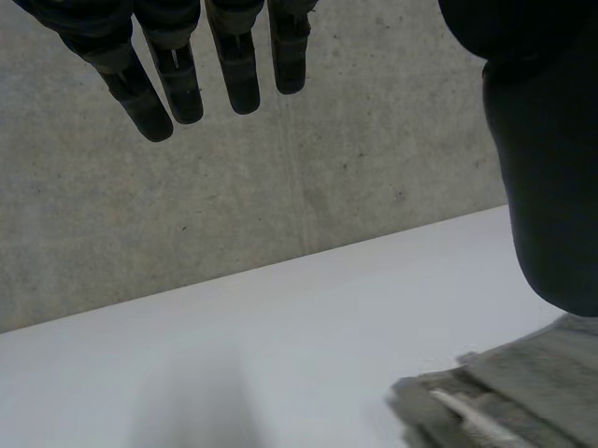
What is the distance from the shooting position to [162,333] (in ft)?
1.564

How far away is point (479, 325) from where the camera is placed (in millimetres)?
384

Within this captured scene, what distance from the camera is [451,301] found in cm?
44.7

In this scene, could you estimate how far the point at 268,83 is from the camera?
62.3cm

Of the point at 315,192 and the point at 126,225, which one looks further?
the point at 315,192

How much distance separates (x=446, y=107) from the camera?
2.436 ft

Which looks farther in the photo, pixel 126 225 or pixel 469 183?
pixel 469 183

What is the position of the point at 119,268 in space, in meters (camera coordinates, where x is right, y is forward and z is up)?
(-0.298, 0.602, -0.068)

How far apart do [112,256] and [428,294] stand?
489 millimetres

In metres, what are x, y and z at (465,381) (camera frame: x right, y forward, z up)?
(0.138, 0.304, -0.129)

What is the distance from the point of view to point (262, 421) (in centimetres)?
29.8

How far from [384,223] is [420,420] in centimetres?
50.5

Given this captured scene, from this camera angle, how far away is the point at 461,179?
2.585ft

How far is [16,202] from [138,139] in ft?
0.654

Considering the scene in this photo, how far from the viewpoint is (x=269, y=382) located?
0.346m

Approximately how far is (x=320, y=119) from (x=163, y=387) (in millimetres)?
498

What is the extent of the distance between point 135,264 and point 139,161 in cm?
17.0

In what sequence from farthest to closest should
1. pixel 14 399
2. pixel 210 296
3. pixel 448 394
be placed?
1. pixel 210 296
2. pixel 14 399
3. pixel 448 394

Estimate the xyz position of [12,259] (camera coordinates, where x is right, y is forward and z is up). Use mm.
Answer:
(-437, 553, -49)

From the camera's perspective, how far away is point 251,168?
2.105ft

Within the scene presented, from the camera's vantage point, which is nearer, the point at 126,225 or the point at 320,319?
the point at 320,319

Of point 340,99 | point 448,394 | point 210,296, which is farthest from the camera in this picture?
point 340,99

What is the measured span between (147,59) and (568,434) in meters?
0.660
